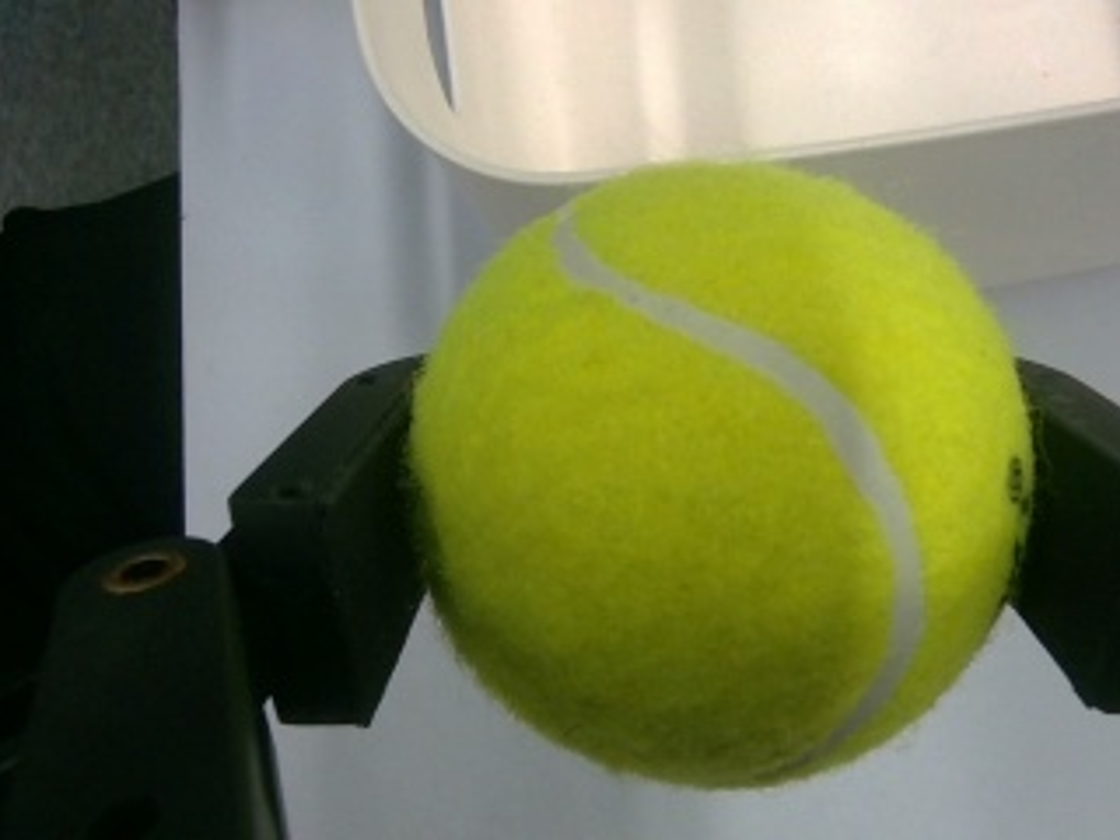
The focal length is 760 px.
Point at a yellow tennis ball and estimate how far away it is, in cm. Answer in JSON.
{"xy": [719, 474], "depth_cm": 6.8}
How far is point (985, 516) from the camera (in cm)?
7.5
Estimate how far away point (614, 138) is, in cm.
28.6
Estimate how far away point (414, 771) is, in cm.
25.7
